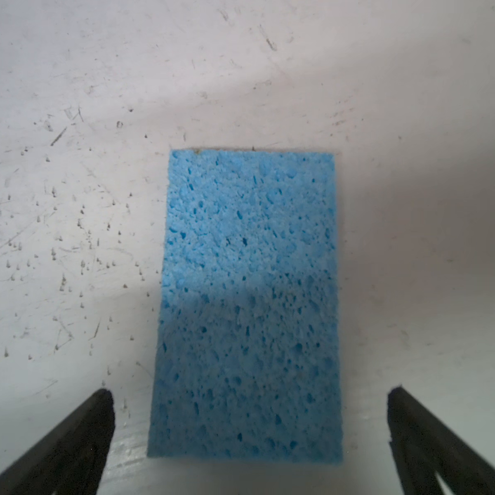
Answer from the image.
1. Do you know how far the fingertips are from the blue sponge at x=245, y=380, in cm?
The fingertips are 1.6 cm from the blue sponge at x=245, y=380.
